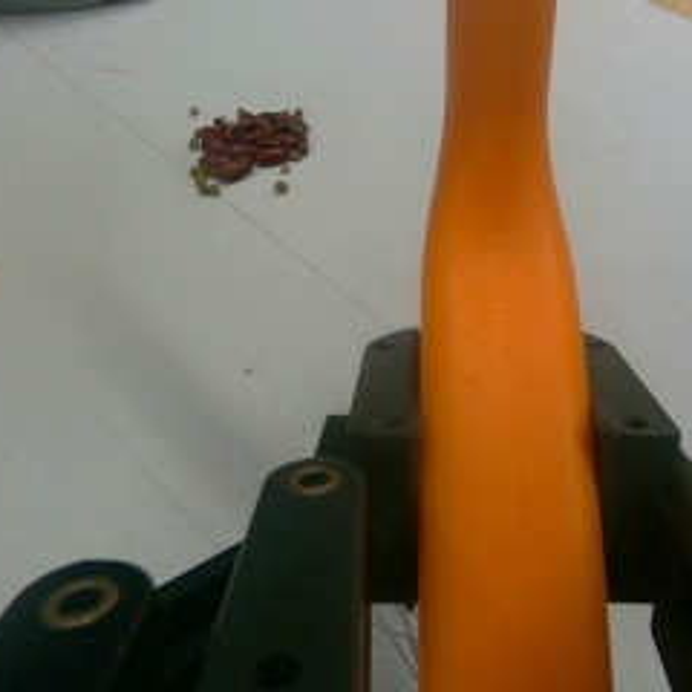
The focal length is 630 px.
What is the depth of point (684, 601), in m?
0.071
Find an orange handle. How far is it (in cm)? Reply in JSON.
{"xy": [511, 543], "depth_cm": 7.4}
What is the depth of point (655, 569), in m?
0.079
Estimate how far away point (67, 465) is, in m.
0.192
